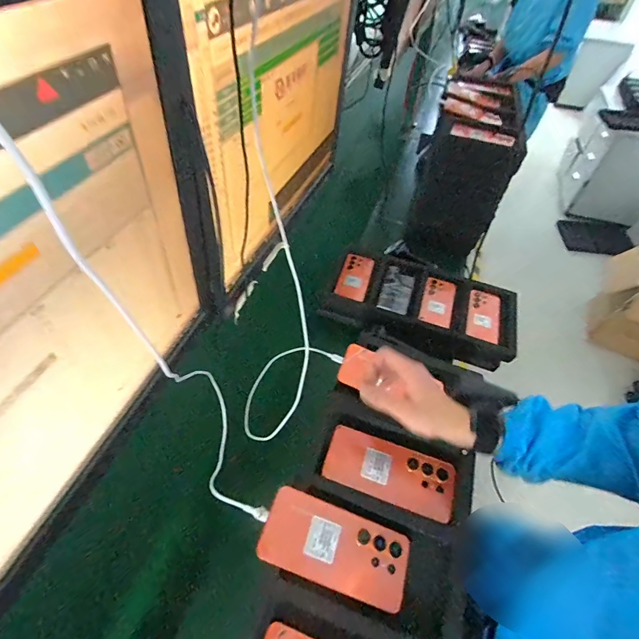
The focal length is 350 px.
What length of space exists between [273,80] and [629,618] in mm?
518

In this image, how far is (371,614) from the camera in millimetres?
382

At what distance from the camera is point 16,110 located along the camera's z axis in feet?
0.451

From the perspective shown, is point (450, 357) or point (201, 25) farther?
point (450, 357)

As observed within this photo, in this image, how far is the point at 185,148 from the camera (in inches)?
9.63

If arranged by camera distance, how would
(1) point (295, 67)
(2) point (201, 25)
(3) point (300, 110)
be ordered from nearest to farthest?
1. (2) point (201, 25)
2. (1) point (295, 67)
3. (3) point (300, 110)

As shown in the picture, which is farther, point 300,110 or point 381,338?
point 381,338

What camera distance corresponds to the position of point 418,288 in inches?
37.30

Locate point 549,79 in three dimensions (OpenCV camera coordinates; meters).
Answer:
(1.187, -1.238, 1.821)

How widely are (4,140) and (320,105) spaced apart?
439mm

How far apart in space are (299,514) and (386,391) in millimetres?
180

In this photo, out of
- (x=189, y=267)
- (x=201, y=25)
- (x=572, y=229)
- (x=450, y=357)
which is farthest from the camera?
(x=572, y=229)

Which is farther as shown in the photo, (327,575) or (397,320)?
(397,320)

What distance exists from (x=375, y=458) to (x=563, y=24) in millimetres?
2073

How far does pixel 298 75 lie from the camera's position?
38.0 cm

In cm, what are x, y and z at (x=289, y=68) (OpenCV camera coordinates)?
(-3.0, -25.4, 35.8)

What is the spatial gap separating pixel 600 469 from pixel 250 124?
47.7 cm

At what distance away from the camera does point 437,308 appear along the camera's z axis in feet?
3.030

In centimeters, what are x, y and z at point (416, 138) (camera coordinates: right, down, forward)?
(44.8, -83.5, 163.2)

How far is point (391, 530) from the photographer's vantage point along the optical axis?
43.1 centimetres

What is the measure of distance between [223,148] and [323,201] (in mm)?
746

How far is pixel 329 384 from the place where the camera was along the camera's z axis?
22.33 inches

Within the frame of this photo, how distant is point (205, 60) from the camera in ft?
0.790
